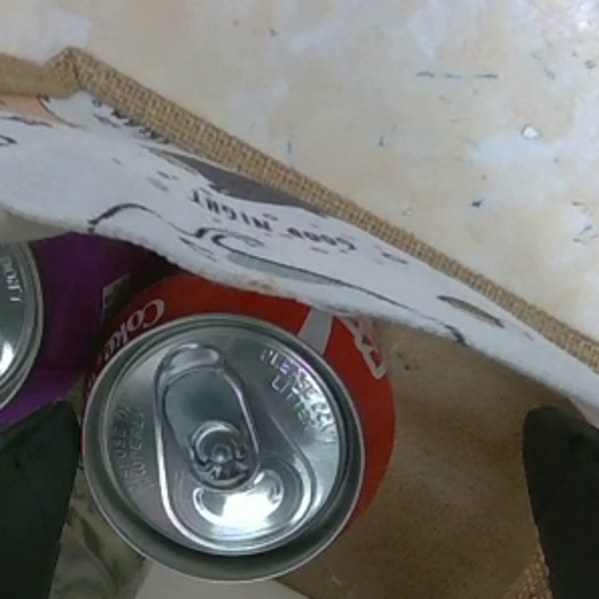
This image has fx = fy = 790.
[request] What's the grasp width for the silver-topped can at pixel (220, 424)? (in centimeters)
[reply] 5.3 cm.
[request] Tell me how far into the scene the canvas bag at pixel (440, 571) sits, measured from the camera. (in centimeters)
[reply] 27.2 cm.
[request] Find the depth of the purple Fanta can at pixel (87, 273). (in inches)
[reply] 6.1 in.
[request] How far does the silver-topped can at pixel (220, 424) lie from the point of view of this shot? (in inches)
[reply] 5.7 in.
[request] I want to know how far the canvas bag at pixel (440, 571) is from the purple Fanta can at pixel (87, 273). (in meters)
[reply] 0.176 m.
